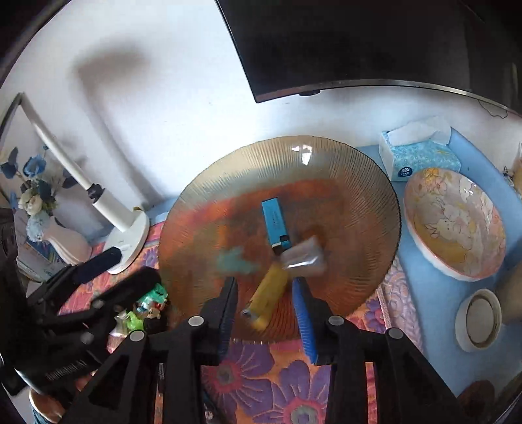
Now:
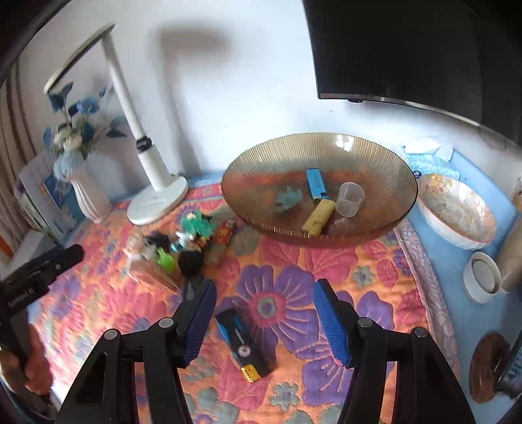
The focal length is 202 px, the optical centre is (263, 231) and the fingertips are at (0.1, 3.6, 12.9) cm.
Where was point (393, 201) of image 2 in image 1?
[370, 232]
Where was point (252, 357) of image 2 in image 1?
[215, 420]
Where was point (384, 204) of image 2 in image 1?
[362, 235]
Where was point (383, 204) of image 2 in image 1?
[360, 235]
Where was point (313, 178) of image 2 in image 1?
[270, 214]
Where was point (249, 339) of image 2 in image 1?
[211, 405]
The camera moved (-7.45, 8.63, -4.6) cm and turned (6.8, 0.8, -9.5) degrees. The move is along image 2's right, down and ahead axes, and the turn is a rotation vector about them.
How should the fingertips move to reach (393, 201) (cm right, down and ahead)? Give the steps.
In image 1: (370, 232)
Lens distortion: too large to triangulate
Depth by eye ≈ 23.9 cm
Right of the camera ≈ 18.5 cm
Down from the camera ≈ -4.3 cm
Offset = (right, down, depth) - fingertips = (18.5, -4.3, 23.9) - (0.1, 3.6, 12.9) = (18.4, -7.9, 11.0) cm
Between the fingers? no
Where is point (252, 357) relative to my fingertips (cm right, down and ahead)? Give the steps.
In image 1: (215, 420)
Lens distortion: too large to triangulate
Depth by eye ≈ 15.5 cm
Right of the camera ≈ -1.0 cm
Down from the camera ≈ 11.3 cm
Offset = (right, down, depth) - fingertips = (-1.0, 11.3, 15.5) - (0.1, 3.6, 12.9) = (-1.1, 7.7, 2.6) cm
Between the fingers? no
